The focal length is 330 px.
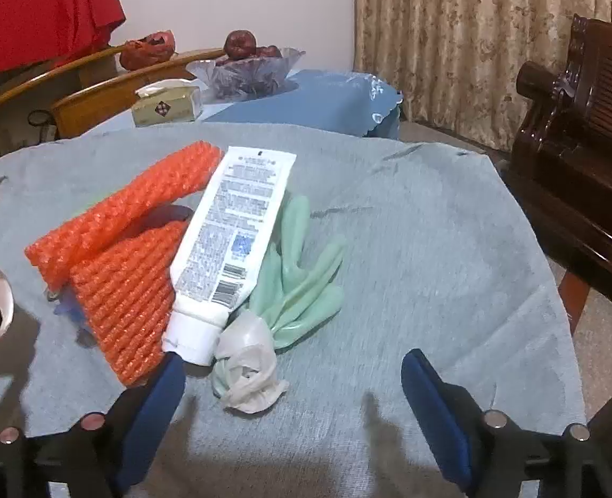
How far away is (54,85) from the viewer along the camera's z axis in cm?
101.9

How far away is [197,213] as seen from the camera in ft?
0.583

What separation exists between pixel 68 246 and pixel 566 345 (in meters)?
0.256

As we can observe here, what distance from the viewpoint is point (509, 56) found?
1.375 m

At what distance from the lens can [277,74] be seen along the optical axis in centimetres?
61.4

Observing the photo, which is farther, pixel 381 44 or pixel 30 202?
pixel 381 44

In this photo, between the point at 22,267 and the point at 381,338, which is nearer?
the point at 381,338

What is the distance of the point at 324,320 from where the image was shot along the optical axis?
183 millimetres

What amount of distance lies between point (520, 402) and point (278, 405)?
119 millimetres

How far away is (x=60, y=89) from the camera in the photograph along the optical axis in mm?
932

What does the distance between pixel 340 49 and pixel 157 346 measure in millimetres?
2513

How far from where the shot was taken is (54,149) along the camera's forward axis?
0.536 m

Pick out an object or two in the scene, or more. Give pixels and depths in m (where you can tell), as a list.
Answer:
- green glove (299, 281): 0.172 m
- tissue box (168, 105): 0.497 m
- orange net (123, 276)
- white cuff (251, 367): 0.134 m
- white tube (235, 244): 0.173 m

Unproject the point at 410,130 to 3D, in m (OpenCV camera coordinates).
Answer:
(0.674, -0.763, 1.929)

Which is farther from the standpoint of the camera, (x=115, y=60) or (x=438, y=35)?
(x=438, y=35)

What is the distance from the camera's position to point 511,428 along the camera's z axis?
2.36 inches

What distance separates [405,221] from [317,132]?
0.704ft

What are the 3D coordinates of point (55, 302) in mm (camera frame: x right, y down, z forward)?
(-198, 40, 201)
